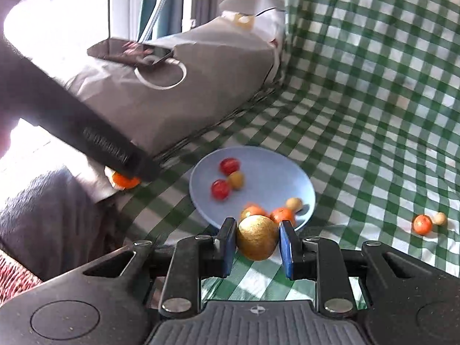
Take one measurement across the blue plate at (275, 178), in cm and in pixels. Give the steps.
Actual size ≈ 19.7 cm
Edge pixels: (189, 186), (313, 189)
Apparent size = √((313 - 189)² + (189 - 186)²) = 124 px
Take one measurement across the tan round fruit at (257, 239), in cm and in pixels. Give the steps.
Actual size ≈ 2.2 cm
Edge pixels: (257, 215), (257, 260)
Apparent size = 260 - 215 = 45 px
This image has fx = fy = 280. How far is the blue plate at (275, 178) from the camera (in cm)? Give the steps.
Distance = focal length × actual size / apparent size = 280 × 19.7 / 124 = 44.5 cm
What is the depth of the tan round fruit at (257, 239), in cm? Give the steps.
Distance = focal length × actual size / apparent size = 280 × 2.2 / 45 = 13.7 cm
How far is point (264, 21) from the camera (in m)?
0.717
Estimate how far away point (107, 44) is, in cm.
41.6
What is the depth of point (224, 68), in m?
0.524
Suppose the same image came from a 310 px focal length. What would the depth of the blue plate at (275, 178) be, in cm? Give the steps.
Distance = focal length × actual size / apparent size = 310 × 19.7 / 124 = 49.2 cm
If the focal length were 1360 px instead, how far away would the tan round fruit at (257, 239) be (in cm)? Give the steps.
Distance = focal length × actual size / apparent size = 1360 × 2.2 / 45 = 66.5 cm
